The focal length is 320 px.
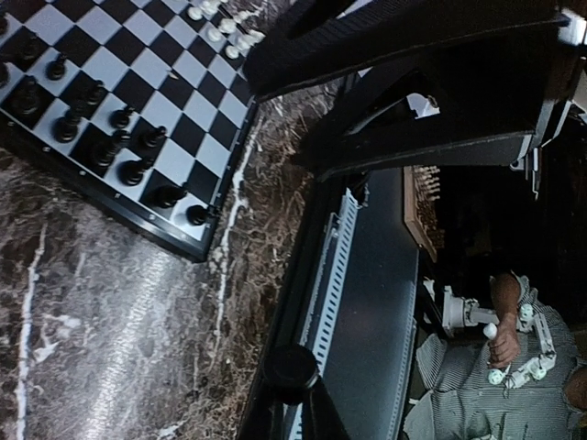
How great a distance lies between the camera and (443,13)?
0.165 ft

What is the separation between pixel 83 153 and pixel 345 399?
467mm

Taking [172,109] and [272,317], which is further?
[272,317]

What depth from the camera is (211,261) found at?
0.285 metres

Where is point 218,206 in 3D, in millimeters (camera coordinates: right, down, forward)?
(-60, -13, 280)

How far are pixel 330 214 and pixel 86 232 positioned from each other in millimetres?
342

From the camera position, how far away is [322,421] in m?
0.064

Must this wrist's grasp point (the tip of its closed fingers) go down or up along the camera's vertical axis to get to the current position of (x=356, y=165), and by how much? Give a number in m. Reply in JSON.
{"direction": "up", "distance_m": 0.072}

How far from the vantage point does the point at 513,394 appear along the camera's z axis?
0.659 m

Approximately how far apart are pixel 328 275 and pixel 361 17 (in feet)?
1.307

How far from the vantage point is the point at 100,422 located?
171mm

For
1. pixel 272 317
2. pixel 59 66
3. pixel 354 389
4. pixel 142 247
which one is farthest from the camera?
pixel 354 389

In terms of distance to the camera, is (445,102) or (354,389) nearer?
(445,102)

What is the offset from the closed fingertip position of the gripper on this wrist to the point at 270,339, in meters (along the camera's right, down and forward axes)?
(-0.020, 0.075, 0.235)

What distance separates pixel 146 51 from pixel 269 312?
288 millimetres

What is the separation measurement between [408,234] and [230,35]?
0.641 meters

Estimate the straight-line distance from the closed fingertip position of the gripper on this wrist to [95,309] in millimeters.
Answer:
171

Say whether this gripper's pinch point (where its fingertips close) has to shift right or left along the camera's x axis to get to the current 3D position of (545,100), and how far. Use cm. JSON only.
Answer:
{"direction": "right", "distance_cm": 7.6}

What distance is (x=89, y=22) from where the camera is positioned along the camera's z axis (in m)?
0.186

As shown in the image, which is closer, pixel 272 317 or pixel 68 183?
pixel 68 183

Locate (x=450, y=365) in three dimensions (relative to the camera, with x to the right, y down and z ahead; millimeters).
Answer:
(515, 450, 822)

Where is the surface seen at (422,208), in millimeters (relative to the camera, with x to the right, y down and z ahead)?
(380, -35, 822)

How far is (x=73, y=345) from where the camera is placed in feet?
0.566

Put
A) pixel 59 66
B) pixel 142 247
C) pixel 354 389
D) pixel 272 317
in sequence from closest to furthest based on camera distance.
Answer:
pixel 59 66 < pixel 142 247 < pixel 272 317 < pixel 354 389

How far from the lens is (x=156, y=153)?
234 mm

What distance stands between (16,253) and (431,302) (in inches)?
35.91

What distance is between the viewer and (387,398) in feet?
1.831
